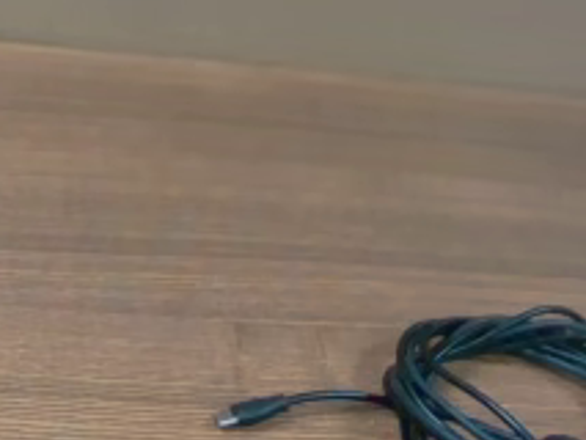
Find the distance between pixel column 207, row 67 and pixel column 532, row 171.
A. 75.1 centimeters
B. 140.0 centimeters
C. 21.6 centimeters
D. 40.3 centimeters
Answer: C
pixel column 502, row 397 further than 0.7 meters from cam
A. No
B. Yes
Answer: A
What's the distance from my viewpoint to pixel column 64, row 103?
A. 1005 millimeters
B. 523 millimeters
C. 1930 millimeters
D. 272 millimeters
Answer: B
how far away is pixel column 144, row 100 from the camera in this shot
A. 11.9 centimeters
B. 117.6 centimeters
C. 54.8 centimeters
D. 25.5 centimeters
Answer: C
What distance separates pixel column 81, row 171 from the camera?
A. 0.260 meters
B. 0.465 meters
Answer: B
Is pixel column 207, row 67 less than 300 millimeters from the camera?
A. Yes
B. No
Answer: B
